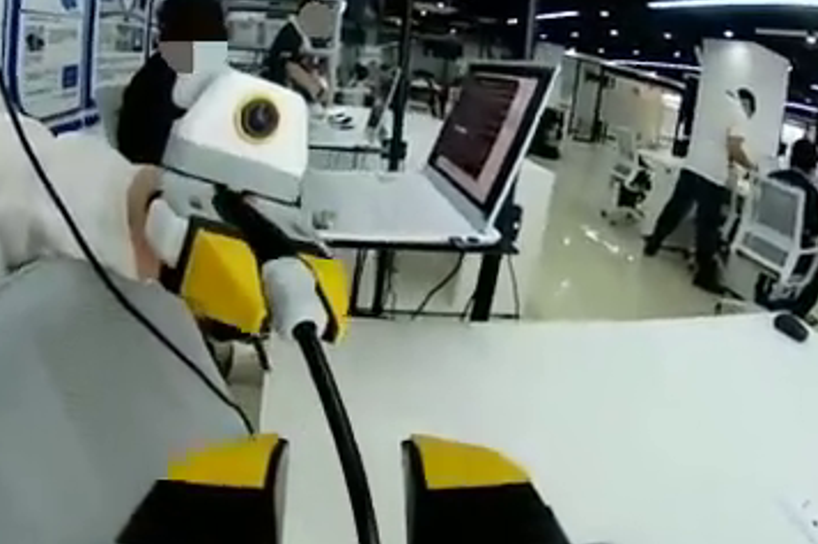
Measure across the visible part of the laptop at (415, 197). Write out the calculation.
True span ≈ 30.4 cm
Edge pixels: (343, 245), (539, 116)
Span in the image = sqrt((539 - 343)^2 + (245 - 116)^2) = 235 px
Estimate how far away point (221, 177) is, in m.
0.250
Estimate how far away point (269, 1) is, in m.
4.236
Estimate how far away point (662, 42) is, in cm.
472.5
